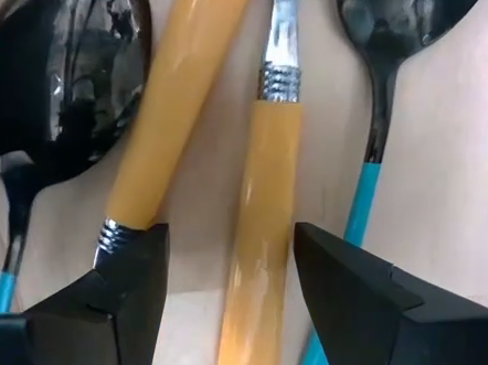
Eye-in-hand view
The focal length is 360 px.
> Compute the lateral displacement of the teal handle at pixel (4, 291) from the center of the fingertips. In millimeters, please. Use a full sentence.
The lateral shift required before the jaws line up with the teal handle at pixel (4, 291) is 68 mm to the left.
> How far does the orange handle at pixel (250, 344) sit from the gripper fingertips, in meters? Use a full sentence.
The separation between the fingertips and the orange handle at pixel (250, 344) measures 0.032 m.
